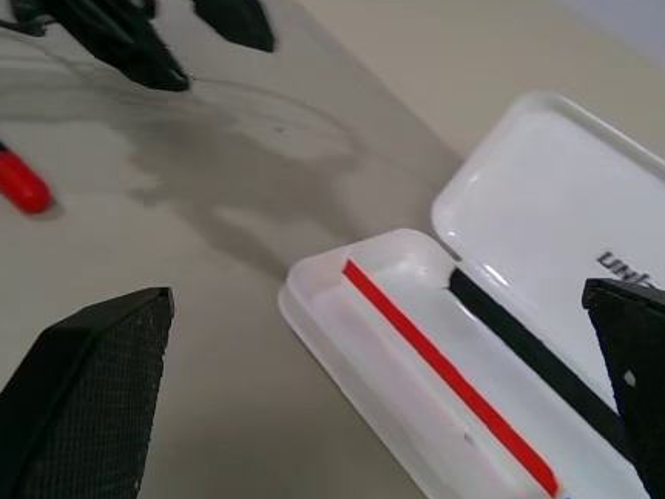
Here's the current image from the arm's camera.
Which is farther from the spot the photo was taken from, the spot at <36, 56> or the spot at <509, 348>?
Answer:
the spot at <36, 56>
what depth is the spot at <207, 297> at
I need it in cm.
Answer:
27.8 cm
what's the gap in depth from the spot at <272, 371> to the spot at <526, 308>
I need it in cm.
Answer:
5.0 cm
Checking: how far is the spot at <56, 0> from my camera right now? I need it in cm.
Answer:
24.6 cm
